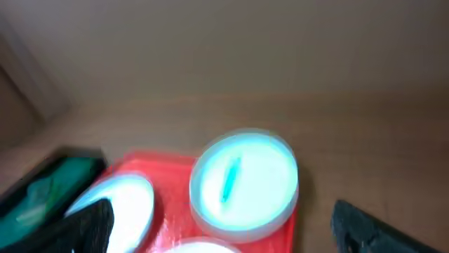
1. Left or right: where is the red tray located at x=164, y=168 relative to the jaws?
left
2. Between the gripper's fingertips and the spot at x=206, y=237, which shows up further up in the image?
the gripper's fingertips
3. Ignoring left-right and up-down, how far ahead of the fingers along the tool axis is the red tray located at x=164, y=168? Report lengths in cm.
33.2
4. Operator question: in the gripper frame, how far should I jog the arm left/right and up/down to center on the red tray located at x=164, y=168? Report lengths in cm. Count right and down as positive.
(-12.6, 21.4)
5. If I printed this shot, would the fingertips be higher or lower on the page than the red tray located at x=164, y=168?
lower
